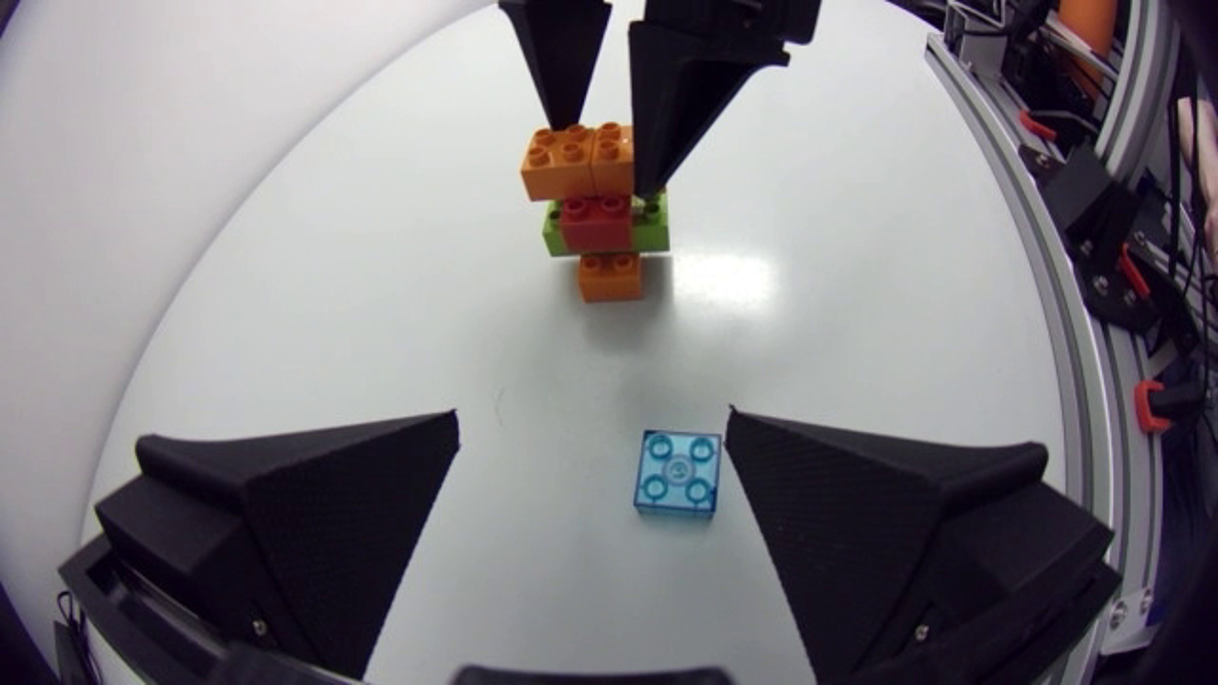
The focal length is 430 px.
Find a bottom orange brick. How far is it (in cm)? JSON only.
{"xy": [611, 273], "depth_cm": 21.6}
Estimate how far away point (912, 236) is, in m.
0.212
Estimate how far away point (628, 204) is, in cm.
18.7
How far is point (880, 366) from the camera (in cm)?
17.5
